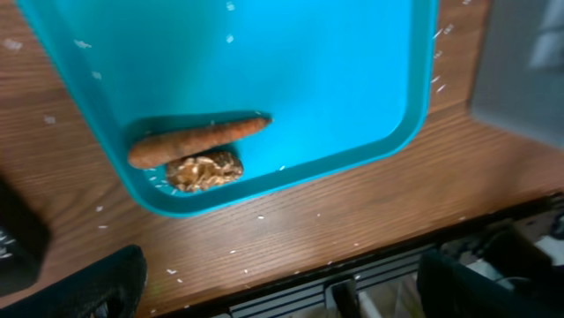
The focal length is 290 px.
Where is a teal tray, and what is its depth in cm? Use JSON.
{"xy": [171, 64], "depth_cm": 23.0}
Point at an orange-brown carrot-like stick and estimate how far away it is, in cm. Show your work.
Location: (163, 148)
Edges: (128, 159), (258, 117)
Size in pixels = √((258 − 128)² + (159 − 117)²) = 137 px
Real size ≈ 11.5 cm
Depth = focal length × real size / size in pixels = 290 × 11.5 / 137 = 24.3 cm
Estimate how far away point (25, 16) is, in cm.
18.2
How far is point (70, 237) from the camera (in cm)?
28.4
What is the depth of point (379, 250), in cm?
41.8
